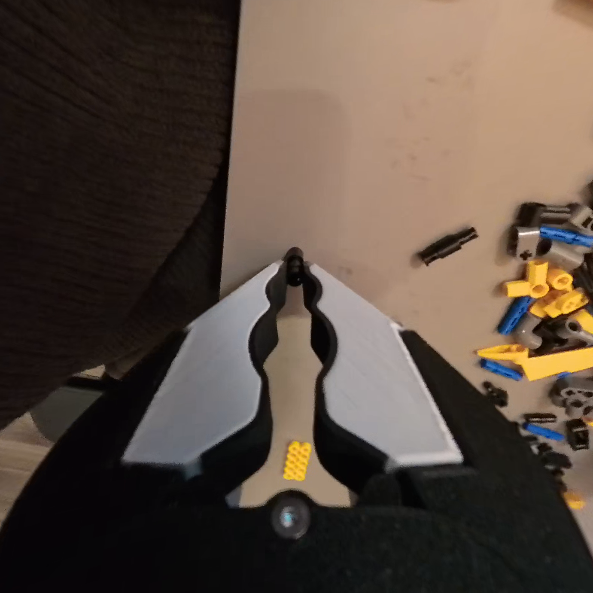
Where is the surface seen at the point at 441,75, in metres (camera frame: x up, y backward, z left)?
(0.078, -0.122, -0.051)

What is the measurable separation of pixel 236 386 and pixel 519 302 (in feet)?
0.477

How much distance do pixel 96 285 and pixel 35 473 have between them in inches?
3.36

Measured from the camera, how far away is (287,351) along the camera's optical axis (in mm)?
193

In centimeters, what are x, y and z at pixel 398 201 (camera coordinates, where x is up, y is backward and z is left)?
(4.0, -14.6, -4.3)

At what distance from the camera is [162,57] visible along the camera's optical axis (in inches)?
4.62

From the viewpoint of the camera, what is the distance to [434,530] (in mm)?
50

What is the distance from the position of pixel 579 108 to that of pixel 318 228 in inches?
4.06

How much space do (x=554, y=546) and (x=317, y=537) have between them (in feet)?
0.120

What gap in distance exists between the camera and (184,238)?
16.1cm

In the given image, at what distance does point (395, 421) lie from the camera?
2.80 inches

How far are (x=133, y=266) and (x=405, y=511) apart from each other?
0.131 meters

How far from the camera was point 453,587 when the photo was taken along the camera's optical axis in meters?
0.045

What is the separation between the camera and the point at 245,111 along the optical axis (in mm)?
133

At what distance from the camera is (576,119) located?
12.5 cm

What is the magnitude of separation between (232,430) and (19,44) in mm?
101

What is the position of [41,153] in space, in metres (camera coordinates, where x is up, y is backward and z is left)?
(0.039, -0.096, 0.070)

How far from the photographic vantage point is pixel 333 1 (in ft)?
0.373
